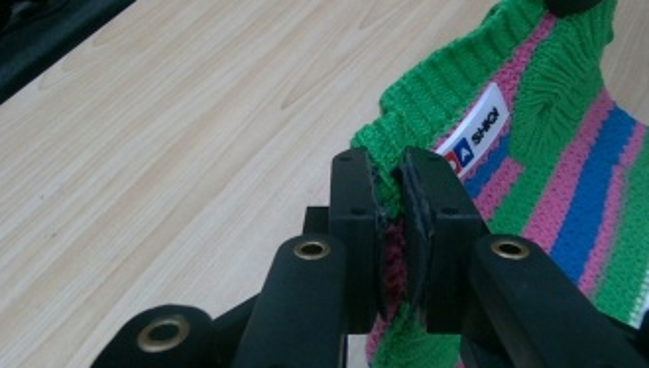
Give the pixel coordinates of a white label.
x=478, y=126
